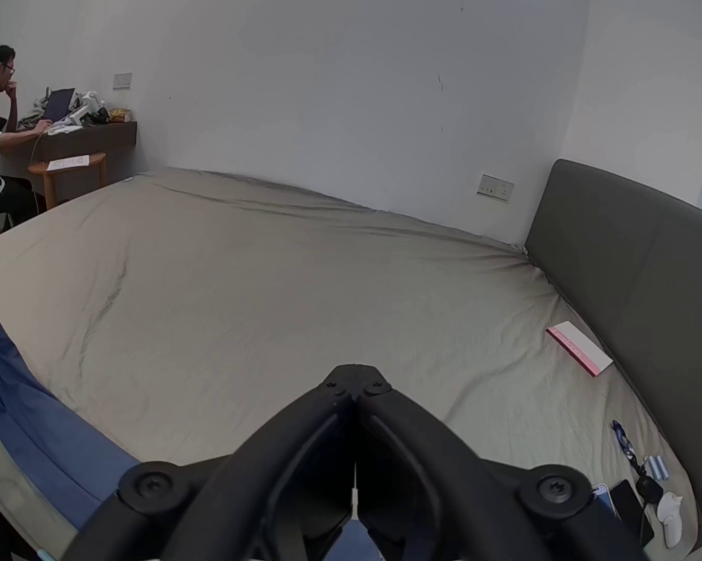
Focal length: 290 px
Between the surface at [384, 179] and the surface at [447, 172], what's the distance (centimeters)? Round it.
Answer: About 30 cm
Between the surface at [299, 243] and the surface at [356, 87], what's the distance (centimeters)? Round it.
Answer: About 78 cm
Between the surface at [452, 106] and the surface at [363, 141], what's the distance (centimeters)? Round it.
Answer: About 44 cm
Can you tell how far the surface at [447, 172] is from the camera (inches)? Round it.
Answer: About 49 in
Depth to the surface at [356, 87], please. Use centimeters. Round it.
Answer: About 109 cm
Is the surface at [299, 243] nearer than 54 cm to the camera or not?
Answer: No
